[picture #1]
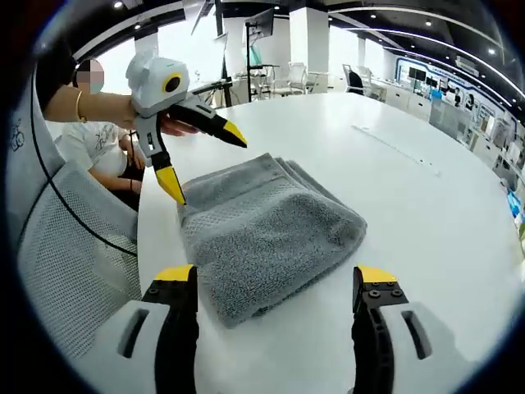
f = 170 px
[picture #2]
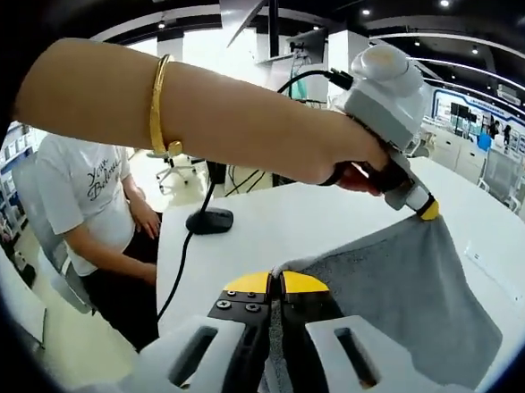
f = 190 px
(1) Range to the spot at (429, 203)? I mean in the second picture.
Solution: 0.139 m
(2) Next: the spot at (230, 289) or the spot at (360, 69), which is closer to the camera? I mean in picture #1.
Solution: the spot at (230, 289)
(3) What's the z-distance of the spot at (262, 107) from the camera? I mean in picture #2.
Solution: 0.104 m
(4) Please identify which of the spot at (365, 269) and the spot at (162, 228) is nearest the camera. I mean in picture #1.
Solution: the spot at (365, 269)
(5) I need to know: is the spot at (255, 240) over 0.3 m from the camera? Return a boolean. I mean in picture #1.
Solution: false
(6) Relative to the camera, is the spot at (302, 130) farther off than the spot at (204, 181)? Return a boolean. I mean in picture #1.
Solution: true
